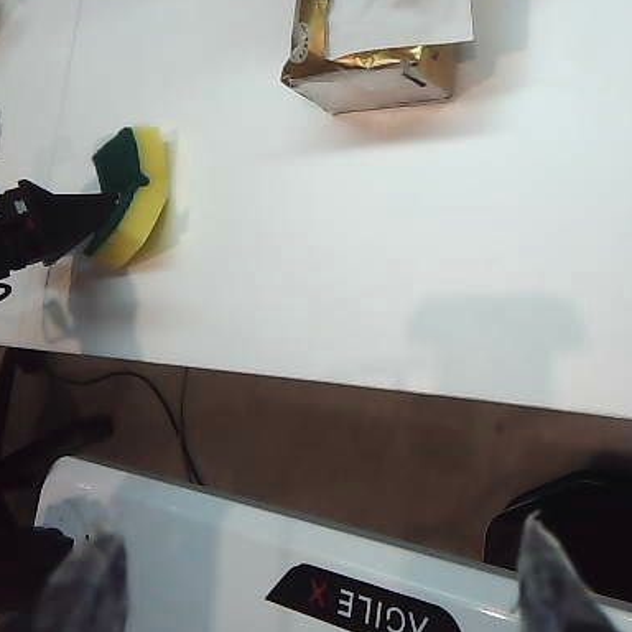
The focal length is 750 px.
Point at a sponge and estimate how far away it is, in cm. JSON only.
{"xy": [132, 162], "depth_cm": 60.4}
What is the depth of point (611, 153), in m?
0.387
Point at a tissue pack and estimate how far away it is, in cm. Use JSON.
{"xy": [413, 73], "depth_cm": 42.2}
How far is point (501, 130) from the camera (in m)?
0.429
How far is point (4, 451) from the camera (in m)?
2.123
